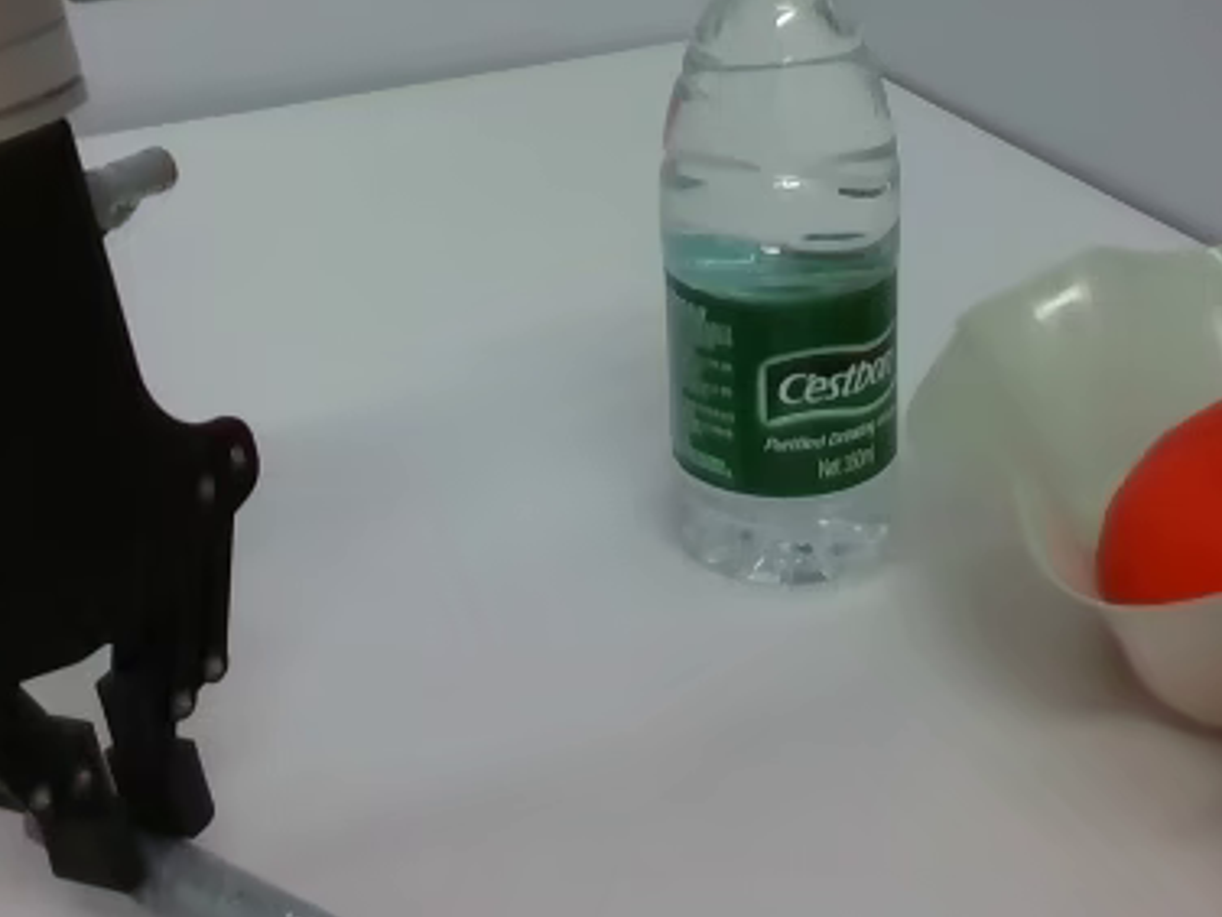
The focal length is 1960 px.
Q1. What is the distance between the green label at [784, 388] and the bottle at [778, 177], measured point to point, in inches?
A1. About 2.1 inches.

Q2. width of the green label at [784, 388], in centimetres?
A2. Around 5.5 centimetres across.

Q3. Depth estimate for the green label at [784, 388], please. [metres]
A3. About 0.478 metres.

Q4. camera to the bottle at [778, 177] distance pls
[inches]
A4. Somewhere near 18.4 inches.

